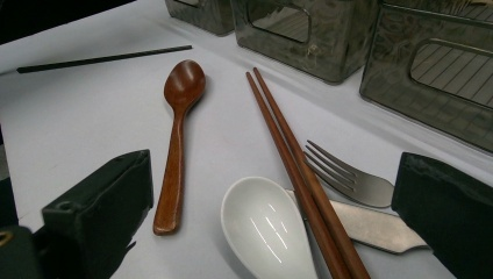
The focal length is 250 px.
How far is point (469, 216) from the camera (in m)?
0.06
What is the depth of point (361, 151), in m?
0.18
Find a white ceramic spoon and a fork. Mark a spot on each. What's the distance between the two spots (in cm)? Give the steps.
White ceramic spoon: at (262, 223), depth: about 13.6 cm
Fork: at (365, 188), depth: about 15.7 cm
Difference across the image: about 6.7 cm
Depth difference = 15.7 - 13.6 = 2.1 cm
Distance = sqrt(difference across the image^2 + depth difference^2) = sqrt(6.7^2 + 2.1^2) = 7.0 cm
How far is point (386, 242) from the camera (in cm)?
13.1
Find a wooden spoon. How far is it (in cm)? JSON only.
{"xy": [185, 81], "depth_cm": 24.0}
